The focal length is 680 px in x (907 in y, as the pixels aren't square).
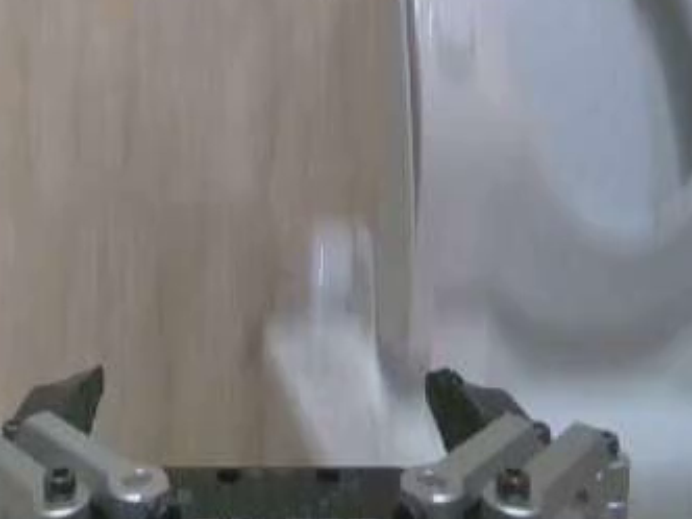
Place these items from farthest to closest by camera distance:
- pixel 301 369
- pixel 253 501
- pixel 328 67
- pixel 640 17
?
1. pixel 328 67
2. pixel 640 17
3. pixel 301 369
4. pixel 253 501

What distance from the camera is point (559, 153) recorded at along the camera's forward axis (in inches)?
26.08

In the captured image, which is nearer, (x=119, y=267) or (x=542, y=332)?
(x=542, y=332)

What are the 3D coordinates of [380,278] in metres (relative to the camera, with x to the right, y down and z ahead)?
(0.027, 0.011, 0.605)

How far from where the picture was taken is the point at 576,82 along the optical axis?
678mm

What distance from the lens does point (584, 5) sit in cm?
68.8

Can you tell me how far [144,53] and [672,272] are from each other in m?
0.602

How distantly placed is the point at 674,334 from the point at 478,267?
0.209m

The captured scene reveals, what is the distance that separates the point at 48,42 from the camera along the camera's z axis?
0.784 meters

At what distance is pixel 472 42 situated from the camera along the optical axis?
1.864 feet

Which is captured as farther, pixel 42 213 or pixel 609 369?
pixel 42 213

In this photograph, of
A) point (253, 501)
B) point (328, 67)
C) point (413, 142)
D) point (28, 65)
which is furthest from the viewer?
point (328, 67)

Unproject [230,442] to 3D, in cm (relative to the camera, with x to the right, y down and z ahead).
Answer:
(-15.3, 17.7, 88.0)

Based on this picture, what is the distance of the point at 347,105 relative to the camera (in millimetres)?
903

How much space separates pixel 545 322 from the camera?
609mm

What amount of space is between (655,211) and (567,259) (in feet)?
0.342

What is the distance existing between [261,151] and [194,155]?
87 millimetres

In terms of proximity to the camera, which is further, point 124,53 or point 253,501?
point 124,53

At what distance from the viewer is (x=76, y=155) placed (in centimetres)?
80.2

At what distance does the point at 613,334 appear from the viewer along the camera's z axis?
63.9 cm

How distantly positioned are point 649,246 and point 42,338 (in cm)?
66.3

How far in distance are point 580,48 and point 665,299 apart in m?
0.190

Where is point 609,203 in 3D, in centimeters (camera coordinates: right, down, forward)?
(24.4, -4.2, 67.8)
